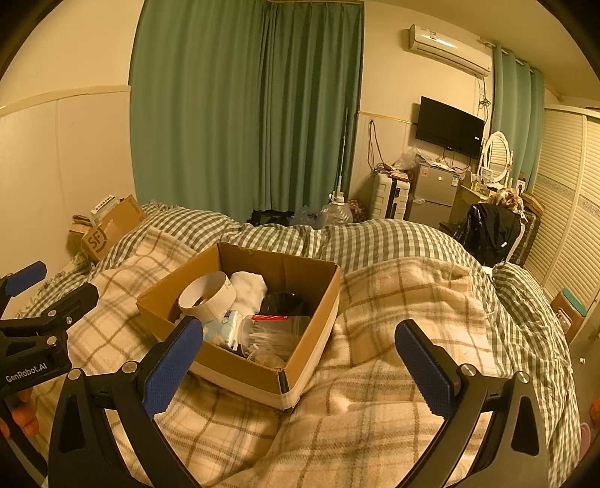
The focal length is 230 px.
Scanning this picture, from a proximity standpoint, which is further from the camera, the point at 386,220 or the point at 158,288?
the point at 386,220

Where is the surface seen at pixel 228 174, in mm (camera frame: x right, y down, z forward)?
(-539, -591, 1645)

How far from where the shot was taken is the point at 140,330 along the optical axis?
0.27 m

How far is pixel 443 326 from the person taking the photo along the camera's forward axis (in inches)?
9.69

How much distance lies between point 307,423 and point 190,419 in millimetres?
145

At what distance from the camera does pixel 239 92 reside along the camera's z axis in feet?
4.74

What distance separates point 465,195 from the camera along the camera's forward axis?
170.8cm

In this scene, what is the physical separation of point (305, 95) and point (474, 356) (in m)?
2.31

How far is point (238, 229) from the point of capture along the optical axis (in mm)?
621

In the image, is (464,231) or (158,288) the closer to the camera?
(158,288)

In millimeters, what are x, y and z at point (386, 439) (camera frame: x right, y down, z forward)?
(73, 158, 137)

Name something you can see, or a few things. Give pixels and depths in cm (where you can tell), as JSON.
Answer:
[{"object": "wide tape roll", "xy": [208, 295]}, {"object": "open cardboard box", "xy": [244, 369], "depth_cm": 18.5}, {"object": "white cloth", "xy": [247, 287], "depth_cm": 33.5}, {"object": "red lid", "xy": [269, 318], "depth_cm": 28.7}]

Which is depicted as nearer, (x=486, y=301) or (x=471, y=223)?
(x=486, y=301)

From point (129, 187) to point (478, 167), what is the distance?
8.764 ft

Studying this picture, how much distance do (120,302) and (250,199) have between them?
2.02m

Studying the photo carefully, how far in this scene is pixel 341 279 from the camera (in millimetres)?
385

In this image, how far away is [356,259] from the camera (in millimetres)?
406

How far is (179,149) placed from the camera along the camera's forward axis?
40.04 inches
